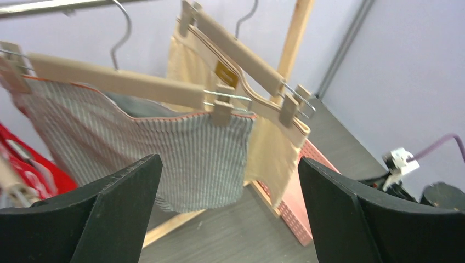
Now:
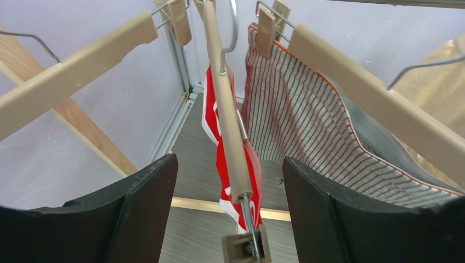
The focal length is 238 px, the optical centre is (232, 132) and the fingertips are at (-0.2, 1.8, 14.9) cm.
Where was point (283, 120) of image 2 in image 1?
[89, 139]
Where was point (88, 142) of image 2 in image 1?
out of view
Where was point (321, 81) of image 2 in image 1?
[83, 90]
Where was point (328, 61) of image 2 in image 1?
[67, 70]
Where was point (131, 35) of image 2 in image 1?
out of view
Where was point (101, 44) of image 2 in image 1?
out of view
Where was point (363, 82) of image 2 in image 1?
[98, 73]
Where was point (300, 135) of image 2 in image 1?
[106, 142]
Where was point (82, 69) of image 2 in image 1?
out of view
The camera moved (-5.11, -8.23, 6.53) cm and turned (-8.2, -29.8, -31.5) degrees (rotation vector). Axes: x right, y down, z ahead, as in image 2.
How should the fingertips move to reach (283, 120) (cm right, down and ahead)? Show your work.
Match in image 1: (89, 139)
Lens distortion: small
Corrected for the turn = (89, 139) rotated by (8.2, 29.8, 31.5) degrees = (244, 71)
Parallax in y = 71 - 120 = -49 px
Pixels from centre = 71 - 132 = -61 px
Depth = (focal length * move down - pixels from centre * move ahead) / parallax = (238 * (-8.23) - (-61) * 6.53) / (-49) = (-1958.74 - (-398.33)) / (-49) = -1560.41 / (-49) = 31.8 cm
Right of the camera = (x - centre x) * depth / focal length = (283 - 232) * 31.8 / 238 = 6.8 cm
Down from the camera = (y - centre y) * depth / focal length = (120 - 132) * 31.8 / 238 = -1.6 cm
Offset = (right, down, depth) - fingertips = (6.8, -1.6, 31.8) - (-0.2, 1.8, 14.9) = (7.0, -3.4, 16.9) cm
Between the fingers? no
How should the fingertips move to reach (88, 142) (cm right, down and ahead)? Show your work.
Match in image 1: out of view, so can't triangulate
Estimated depth: about 30.6 cm
Right of the camera: about -18.8 cm
Down from the camera: about 1.3 cm
Offset = (right, down, depth) - fingertips = (-18.8, 1.3, 30.6) - (-0.2, 1.8, 14.9) = (-18.6, -0.5, 15.7) cm
Between the fingers? no
